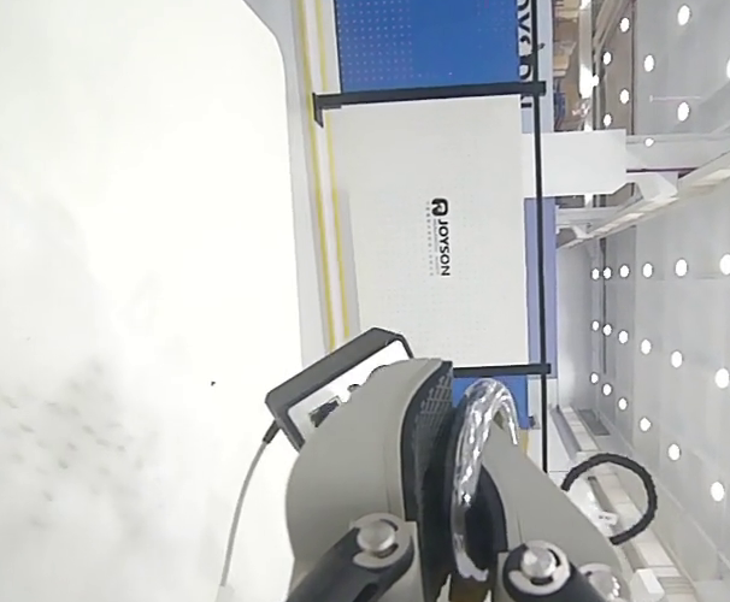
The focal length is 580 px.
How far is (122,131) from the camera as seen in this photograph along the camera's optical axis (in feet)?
1.249

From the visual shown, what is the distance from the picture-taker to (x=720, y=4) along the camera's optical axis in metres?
6.468

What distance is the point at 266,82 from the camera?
619 mm

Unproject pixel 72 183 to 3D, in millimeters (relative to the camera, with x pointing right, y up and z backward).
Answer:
(-146, 57, -334)

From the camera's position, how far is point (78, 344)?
0.323m

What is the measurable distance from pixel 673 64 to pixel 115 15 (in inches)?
333.16

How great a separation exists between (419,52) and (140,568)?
3070 mm

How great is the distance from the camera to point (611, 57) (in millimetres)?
8243

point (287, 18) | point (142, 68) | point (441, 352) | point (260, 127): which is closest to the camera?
point (142, 68)

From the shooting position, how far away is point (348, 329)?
330.0 centimetres

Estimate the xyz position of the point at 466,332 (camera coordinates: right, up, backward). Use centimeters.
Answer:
(54.3, -16.4, -310.7)

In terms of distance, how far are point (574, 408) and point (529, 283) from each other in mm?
5862

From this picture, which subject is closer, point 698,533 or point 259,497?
point 259,497

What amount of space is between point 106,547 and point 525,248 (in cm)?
289.3

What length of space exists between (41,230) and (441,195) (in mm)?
2897

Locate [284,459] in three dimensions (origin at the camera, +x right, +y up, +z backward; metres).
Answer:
(-0.085, -0.164, -0.606)

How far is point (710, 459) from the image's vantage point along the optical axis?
21.488ft

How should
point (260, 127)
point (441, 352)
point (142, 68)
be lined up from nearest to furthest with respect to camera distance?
point (142, 68) < point (260, 127) < point (441, 352)

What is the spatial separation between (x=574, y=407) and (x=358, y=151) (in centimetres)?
633.4

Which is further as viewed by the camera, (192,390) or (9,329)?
(192,390)

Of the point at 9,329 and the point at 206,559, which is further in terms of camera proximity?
the point at 206,559

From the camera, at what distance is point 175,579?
38.2cm

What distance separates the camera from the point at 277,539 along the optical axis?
56.8 centimetres
